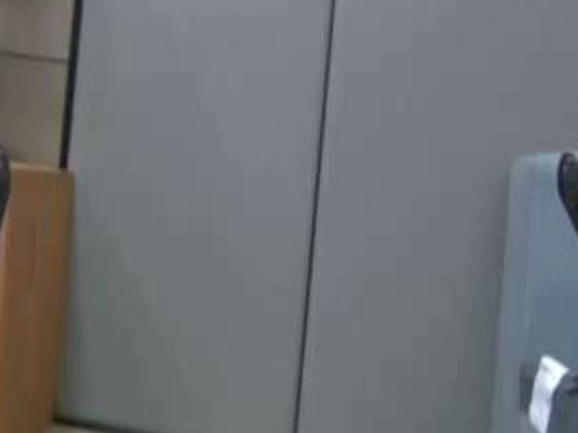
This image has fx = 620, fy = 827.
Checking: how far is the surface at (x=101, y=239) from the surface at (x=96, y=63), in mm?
289 mm.
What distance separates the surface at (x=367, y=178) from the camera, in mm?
1298 mm.
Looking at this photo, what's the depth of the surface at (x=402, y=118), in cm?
129 cm.
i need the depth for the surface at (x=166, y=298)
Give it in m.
1.33 m.
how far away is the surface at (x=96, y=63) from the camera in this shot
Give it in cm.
131 cm.
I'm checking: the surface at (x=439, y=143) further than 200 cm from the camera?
No.
